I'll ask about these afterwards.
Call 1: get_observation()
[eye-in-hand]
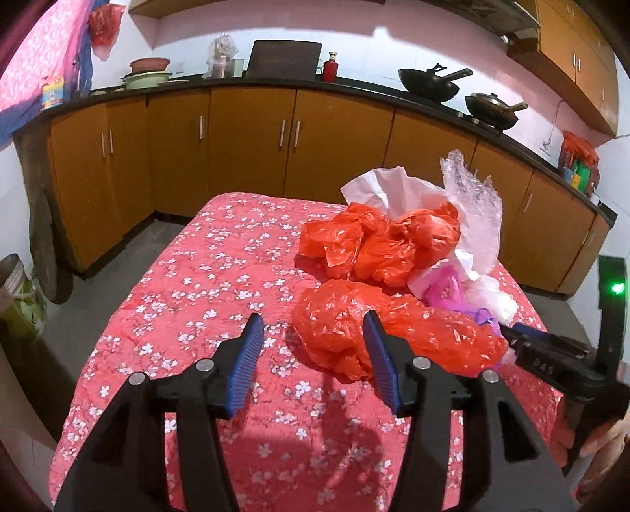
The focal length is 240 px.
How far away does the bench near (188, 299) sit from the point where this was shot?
Approx. 8.2 inches.

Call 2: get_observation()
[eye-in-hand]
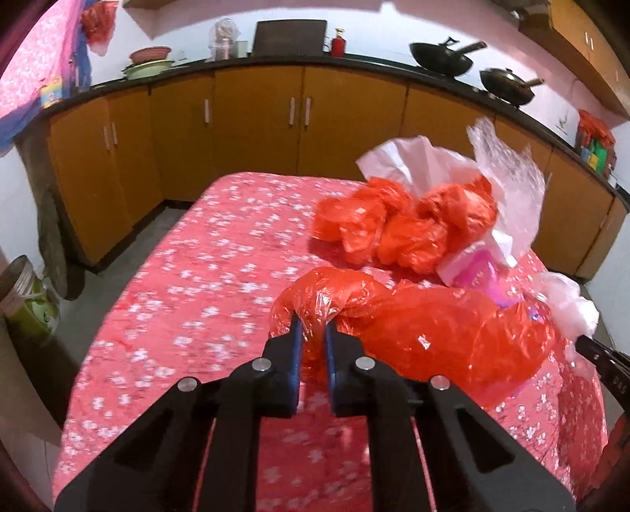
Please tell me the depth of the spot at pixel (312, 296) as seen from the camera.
Approx. 4.7 inches.

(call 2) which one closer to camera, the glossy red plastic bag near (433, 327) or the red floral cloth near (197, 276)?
The glossy red plastic bag.

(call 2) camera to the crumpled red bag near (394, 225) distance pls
Approx. 8.4 inches.

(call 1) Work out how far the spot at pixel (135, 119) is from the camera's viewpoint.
Approx. 30.1 inches.

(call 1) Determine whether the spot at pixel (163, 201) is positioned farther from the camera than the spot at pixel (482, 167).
Yes.

